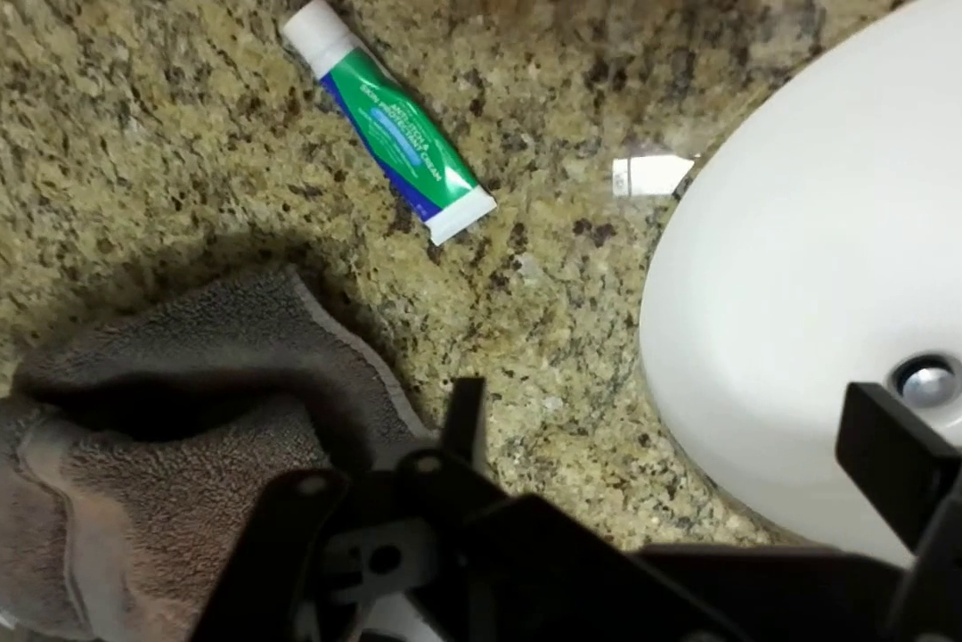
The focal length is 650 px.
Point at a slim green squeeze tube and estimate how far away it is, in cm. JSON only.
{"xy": [418, 159], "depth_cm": 30.9}
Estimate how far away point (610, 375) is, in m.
0.364
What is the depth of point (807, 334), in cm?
34.4
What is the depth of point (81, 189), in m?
0.360
